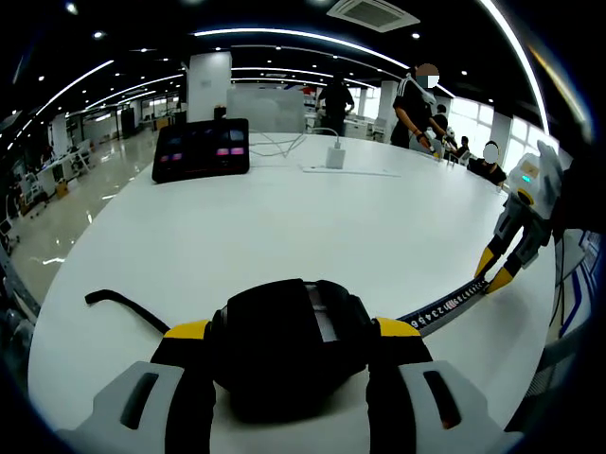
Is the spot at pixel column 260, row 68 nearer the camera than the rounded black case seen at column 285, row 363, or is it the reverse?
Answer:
rounded black case seen at column 285, row 363
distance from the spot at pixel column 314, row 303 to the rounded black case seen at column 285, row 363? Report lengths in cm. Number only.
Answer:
2.7
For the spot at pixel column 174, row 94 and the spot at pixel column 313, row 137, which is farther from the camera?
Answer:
spot at pixel column 174, row 94
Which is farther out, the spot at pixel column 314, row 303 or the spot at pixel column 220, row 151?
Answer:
spot at pixel column 220, row 151
